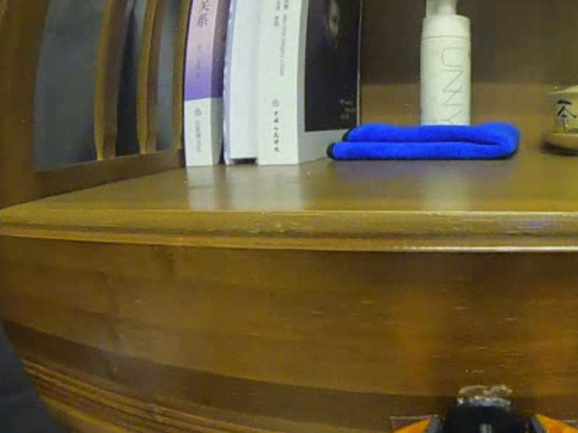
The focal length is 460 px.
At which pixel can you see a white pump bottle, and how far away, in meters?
(445, 48), 0.348 meters

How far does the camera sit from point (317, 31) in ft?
1.169

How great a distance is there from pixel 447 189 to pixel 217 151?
0.871ft

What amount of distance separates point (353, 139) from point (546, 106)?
22.3 cm

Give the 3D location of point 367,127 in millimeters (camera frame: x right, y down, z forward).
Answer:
(60, -81, 359)

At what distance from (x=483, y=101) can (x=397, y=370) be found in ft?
1.278

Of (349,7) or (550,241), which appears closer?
(550,241)

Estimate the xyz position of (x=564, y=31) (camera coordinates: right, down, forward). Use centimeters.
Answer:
(26.4, -23.2, 38.3)

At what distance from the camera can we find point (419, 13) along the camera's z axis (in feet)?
1.448

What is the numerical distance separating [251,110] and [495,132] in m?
0.192

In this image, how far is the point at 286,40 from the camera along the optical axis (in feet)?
1.093

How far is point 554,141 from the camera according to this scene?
33.0 centimetres

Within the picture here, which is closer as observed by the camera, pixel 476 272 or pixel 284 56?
pixel 476 272

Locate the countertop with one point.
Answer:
(487, 203)

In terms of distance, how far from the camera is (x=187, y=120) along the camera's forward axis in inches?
15.86

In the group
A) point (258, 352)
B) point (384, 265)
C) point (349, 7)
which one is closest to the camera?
point (384, 265)

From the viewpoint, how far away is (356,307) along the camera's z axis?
0.143 meters

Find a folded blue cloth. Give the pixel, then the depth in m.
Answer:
(426, 141), 0.329 m

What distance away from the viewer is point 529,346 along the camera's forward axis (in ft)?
0.398

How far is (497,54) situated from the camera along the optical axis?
0.418 meters
